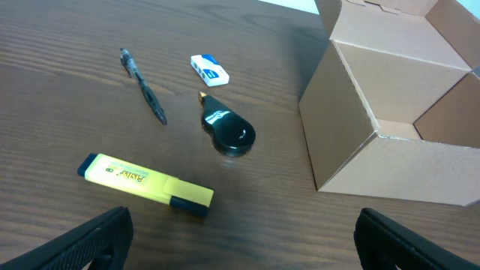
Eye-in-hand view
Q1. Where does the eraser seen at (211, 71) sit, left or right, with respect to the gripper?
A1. left

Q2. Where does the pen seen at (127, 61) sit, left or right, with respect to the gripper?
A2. left

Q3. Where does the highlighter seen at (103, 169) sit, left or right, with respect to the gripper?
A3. left

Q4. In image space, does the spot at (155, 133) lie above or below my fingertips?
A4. above

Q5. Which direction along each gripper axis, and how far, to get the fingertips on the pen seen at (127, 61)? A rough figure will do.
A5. 14 centimetres left, then 2 centimetres up, then 25 centimetres forward

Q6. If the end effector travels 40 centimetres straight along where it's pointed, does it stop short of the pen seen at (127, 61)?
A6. no

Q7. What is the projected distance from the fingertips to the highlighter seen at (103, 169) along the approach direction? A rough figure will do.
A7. 10 centimetres

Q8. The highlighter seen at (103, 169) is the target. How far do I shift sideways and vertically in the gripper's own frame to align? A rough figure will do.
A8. 12 centimetres left, then 4 centimetres down

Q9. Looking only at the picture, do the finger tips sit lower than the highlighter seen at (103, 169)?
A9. yes

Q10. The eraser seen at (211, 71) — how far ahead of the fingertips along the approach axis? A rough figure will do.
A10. 25 centimetres

